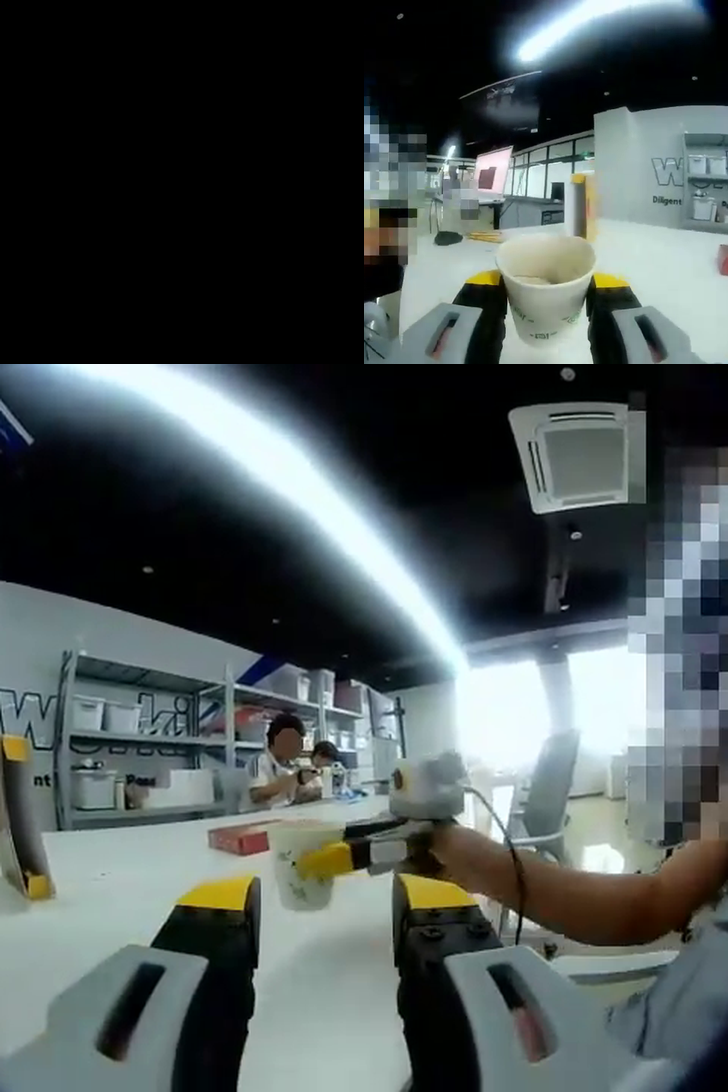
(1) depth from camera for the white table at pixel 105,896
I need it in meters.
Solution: 0.33
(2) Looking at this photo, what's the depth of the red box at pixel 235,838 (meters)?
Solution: 0.69
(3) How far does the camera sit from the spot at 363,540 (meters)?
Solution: 2.24
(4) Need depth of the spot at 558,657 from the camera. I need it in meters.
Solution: 4.54
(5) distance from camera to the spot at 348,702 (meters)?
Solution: 5.15
